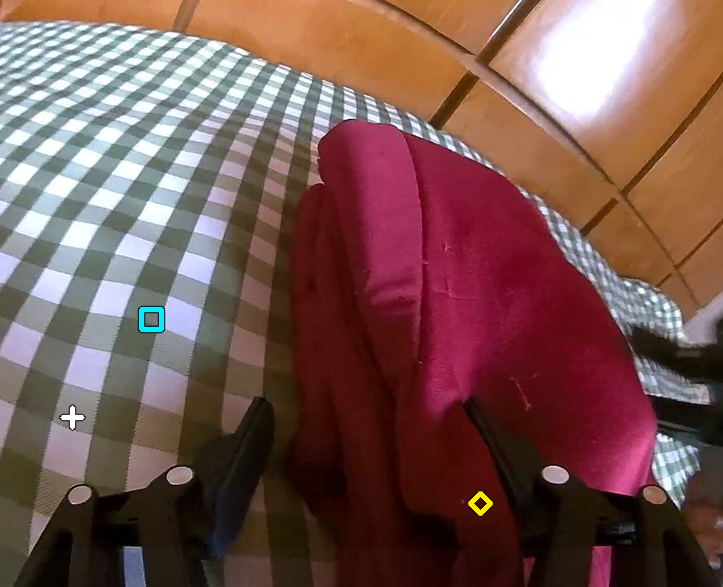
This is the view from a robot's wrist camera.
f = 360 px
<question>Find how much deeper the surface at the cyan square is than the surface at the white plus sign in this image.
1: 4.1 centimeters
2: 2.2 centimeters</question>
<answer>1</answer>
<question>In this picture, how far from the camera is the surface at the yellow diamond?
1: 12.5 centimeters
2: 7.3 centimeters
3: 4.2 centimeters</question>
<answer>2</answer>
